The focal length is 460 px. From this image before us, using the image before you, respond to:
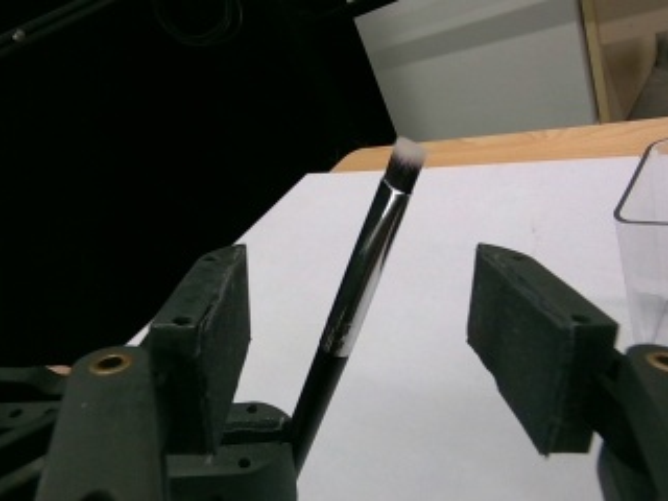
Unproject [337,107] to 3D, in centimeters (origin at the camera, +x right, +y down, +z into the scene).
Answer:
(1.0, -49.8, 157.9)

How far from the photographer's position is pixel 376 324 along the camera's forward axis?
13.67 inches

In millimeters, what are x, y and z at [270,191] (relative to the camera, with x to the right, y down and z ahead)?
(-222, -207, 1574)

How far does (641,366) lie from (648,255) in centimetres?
14.2

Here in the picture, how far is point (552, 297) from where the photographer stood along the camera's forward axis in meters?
0.079

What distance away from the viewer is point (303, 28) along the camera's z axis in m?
1.458

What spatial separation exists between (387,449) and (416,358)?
6.6 cm

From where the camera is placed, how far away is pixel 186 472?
0.106 meters

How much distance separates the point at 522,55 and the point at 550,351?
154.0 cm

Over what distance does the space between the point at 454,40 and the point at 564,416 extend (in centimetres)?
160.6

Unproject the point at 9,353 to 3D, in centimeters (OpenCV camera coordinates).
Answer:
(-75.5, 24.1, 102.9)

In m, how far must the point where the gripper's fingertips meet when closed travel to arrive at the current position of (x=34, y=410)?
0.104

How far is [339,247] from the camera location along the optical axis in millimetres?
459

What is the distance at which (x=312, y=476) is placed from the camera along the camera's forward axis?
10.56 inches

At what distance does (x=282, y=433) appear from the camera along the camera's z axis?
11.8 centimetres

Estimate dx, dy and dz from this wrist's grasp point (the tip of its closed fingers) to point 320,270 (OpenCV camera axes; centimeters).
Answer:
(-1.9, 1.3, 32.9)

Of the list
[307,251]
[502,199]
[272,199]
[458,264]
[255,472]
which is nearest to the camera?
[255,472]

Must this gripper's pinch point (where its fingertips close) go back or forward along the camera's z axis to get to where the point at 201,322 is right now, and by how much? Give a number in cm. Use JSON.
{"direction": "back", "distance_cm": 4.1}

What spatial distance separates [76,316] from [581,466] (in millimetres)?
1198

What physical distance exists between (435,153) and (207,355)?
536 millimetres

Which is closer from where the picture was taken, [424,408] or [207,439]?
[207,439]

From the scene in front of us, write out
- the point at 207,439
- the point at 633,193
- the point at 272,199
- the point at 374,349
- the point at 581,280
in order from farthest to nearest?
the point at 272,199
the point at 374,349
the point at 581,280
the point at 633,193
the point at 207,439

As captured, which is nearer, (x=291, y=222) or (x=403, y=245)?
(x=403, y=245)

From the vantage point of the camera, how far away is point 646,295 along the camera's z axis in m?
0.197

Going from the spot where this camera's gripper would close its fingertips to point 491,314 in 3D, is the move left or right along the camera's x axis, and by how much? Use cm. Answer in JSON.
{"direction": "right", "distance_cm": 2.7}

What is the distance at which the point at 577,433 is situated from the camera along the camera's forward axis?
0.246 ft

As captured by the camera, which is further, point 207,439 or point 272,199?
point 272,199
